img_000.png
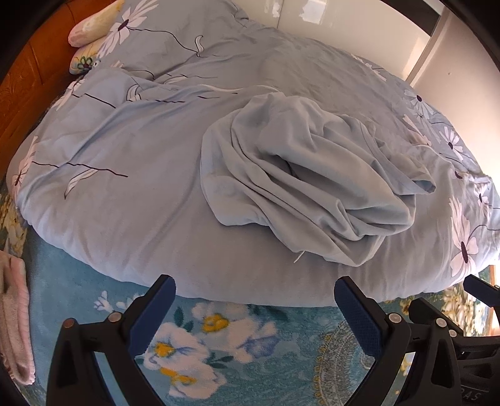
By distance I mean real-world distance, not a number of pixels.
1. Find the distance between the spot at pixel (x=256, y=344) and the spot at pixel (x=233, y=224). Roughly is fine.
13 centimetres
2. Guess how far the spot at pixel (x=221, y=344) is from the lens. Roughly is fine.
16 centimetres
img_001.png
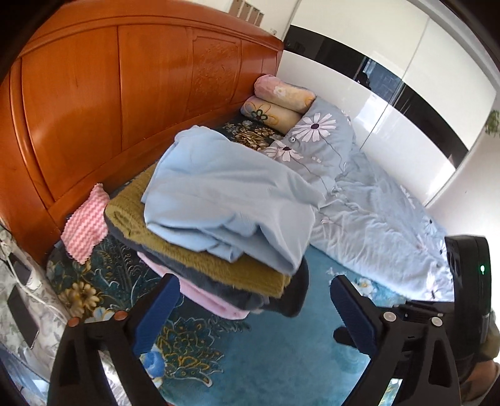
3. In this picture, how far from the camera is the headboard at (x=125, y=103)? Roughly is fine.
37 centimetres
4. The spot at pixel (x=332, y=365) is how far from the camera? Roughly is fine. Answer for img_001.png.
38 centimetres
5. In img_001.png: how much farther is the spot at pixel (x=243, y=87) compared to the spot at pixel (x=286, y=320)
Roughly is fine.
46 centimetres
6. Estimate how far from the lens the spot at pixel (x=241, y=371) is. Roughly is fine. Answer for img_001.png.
33 centimetres
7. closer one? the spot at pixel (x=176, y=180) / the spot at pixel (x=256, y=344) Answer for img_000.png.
The spot at pixel (x=256, y=344)
